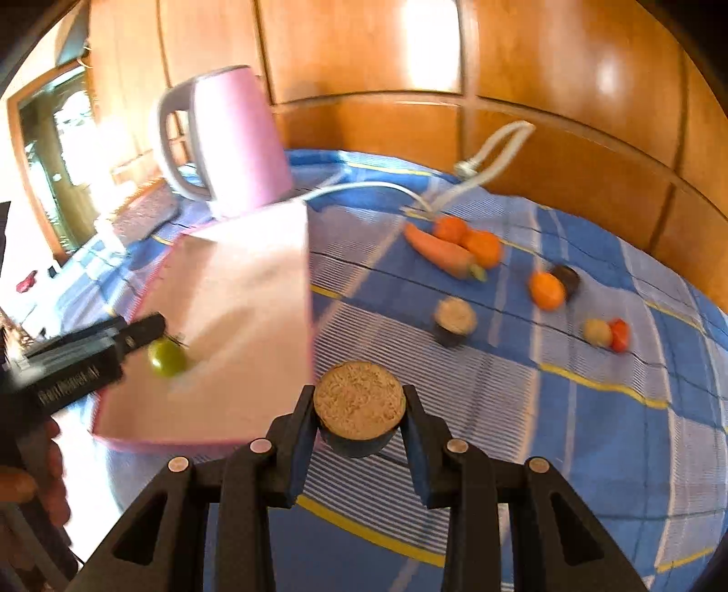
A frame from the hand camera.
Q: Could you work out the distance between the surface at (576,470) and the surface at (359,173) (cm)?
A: 50.4 cm
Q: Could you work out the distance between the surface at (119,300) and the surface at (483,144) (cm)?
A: 58.0 cm
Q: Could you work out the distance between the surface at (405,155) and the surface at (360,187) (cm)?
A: 10.6 cm
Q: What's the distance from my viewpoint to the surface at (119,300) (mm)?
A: 276 mm
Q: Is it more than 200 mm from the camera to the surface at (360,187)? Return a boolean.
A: True
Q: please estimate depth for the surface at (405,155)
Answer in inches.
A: 16.4 in
